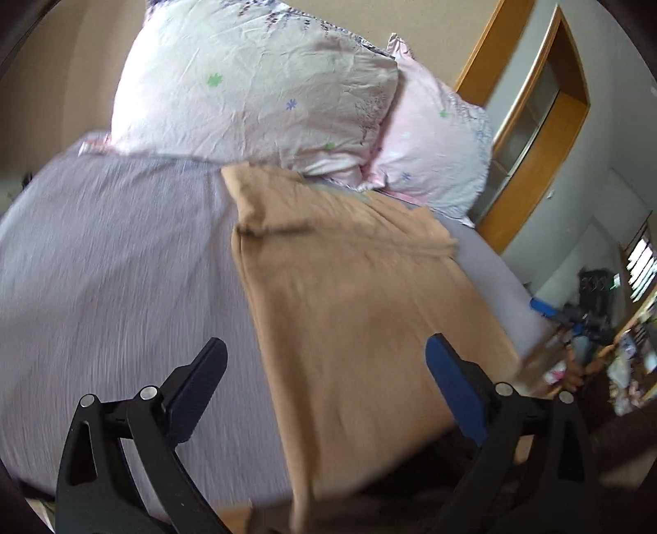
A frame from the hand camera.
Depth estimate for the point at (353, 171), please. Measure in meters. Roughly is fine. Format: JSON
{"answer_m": 0.52}
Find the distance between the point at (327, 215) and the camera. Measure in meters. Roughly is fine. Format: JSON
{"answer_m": 0.40}
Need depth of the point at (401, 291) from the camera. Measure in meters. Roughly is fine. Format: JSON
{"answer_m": 0.34}
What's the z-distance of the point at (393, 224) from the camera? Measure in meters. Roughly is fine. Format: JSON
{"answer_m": 0.49}
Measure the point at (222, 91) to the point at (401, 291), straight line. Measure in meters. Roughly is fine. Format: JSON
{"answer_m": 0.40}
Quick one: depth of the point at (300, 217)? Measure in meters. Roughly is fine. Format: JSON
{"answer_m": 0.35}
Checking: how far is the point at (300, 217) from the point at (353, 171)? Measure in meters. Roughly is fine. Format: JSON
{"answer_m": 0.23}
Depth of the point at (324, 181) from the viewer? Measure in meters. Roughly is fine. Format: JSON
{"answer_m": 0.51}
